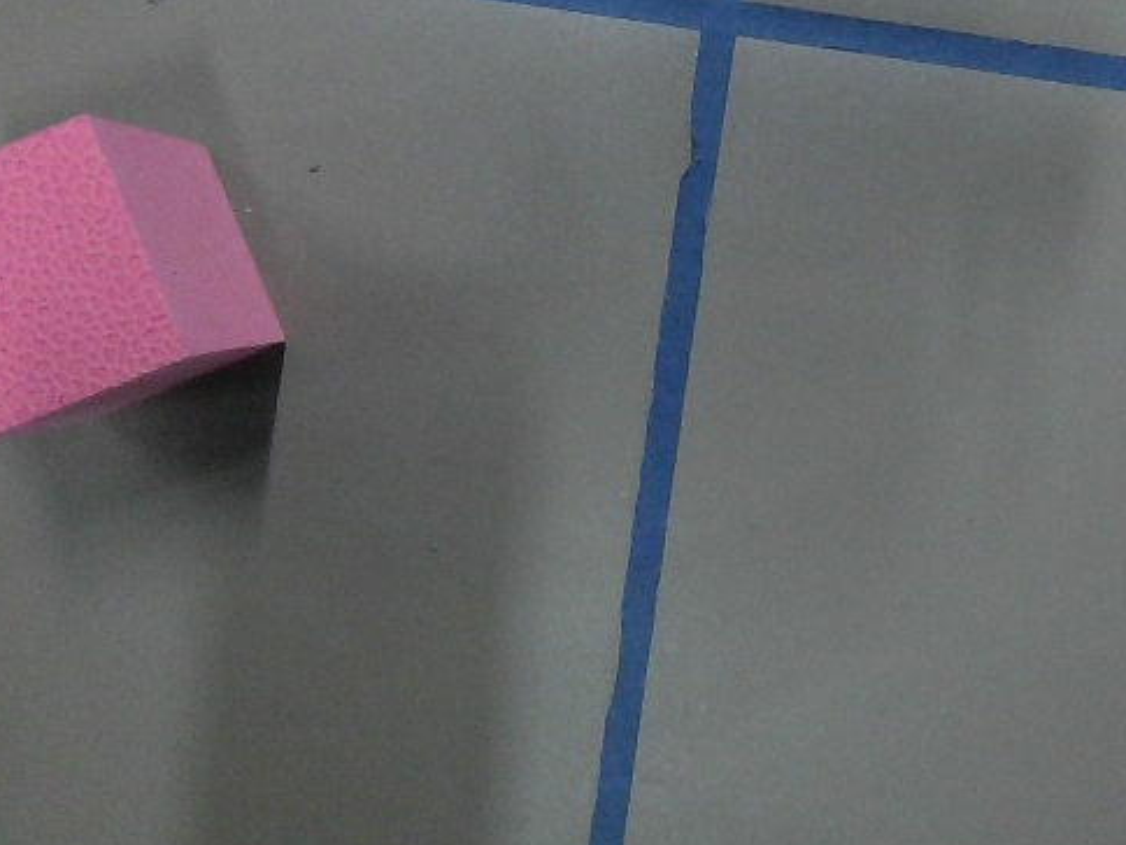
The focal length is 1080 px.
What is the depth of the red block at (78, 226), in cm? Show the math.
Actual span: about 6.3 cm
Endpoints: (48, 128), (130, 393)
Span in the image = sqrt((130 - 48)^2 + (393 - 128)^2) = 277 px
Depth = focal length * actual span / span in the image = 1080 * 6.3 / 277 = 24.6 cm
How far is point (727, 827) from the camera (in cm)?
32.2
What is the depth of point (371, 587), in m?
0.314
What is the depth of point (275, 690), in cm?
31.5
